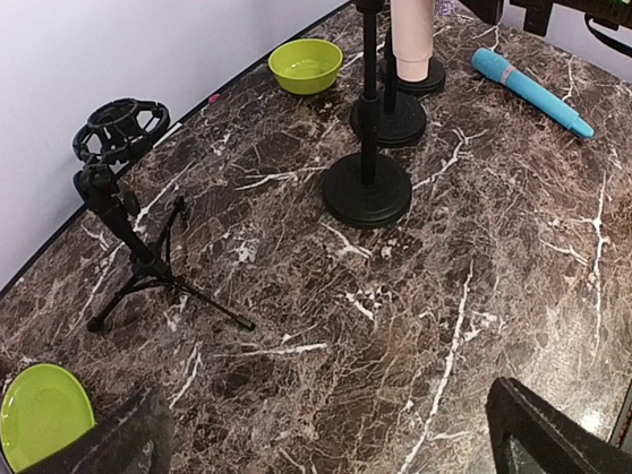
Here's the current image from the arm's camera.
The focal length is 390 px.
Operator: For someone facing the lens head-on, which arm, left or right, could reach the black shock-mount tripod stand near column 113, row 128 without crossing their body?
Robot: right
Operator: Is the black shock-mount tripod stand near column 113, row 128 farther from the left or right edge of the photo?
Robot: right
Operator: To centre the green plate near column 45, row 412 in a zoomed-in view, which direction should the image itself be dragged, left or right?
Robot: right
